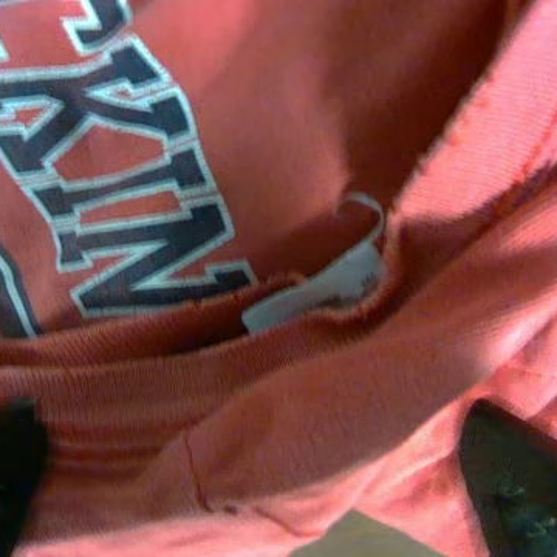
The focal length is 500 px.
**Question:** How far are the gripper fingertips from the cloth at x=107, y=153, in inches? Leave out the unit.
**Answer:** 2.8

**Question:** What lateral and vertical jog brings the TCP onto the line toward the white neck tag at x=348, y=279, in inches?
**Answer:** right 0.8, up 1.2

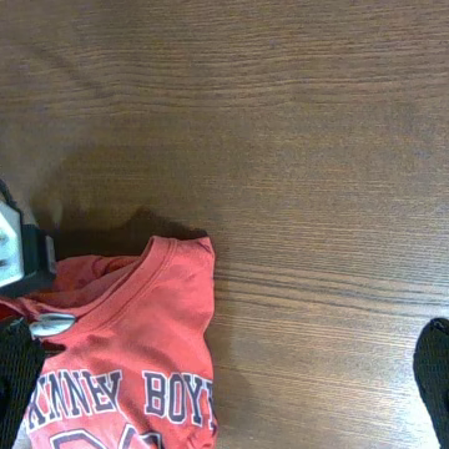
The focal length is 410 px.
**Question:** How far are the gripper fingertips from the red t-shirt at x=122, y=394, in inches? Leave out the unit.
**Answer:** 11.4

